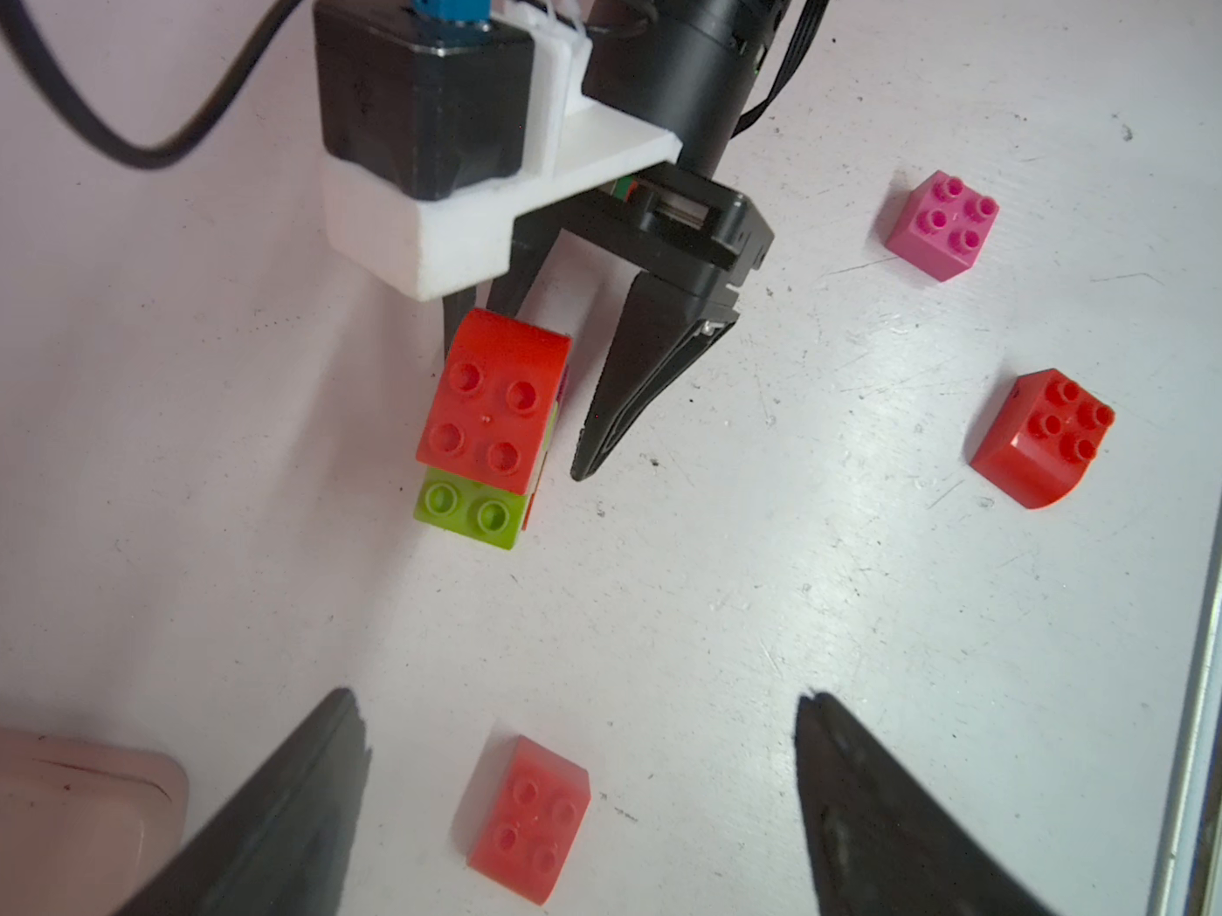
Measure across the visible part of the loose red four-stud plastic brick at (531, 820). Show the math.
Actual size ~ 3.2 cm
Edge pixels: (494, 806), (575, 838)
Apparent size = sqrt((575 - 494)**2 + (838 - 806)**2) = 87 px
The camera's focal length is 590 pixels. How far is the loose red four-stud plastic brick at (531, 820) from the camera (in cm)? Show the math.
Depth = focal length * actual size / apparent size = 590 * 3.2 / 87 = 21.7 cm
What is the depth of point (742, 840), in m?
0.236
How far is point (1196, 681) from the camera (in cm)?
25.2
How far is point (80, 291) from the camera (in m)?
0.259
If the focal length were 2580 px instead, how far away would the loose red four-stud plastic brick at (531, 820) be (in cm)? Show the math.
Depth = focal length * actual size / apparent size = 2580 * 3.2 / 87 = 94.9 cm
